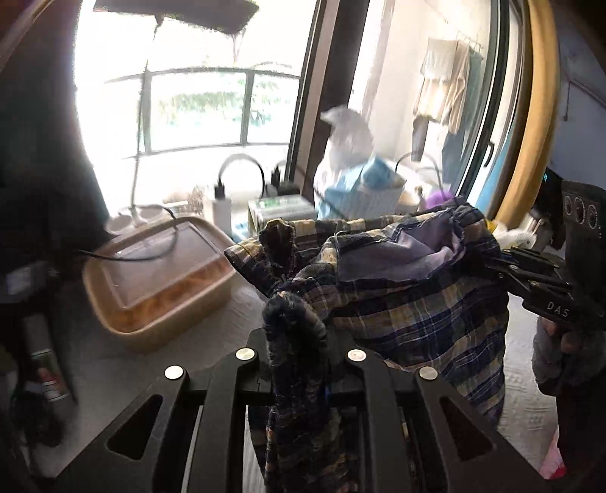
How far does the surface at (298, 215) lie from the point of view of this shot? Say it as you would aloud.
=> Twenty-three centimetres
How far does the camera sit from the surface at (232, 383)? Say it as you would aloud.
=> Six centimetres
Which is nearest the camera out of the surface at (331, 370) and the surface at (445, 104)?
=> The surface at (331, 370)
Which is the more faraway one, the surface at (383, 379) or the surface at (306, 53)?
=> The surface at (306, 53)
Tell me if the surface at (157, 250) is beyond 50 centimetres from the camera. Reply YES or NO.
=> NO
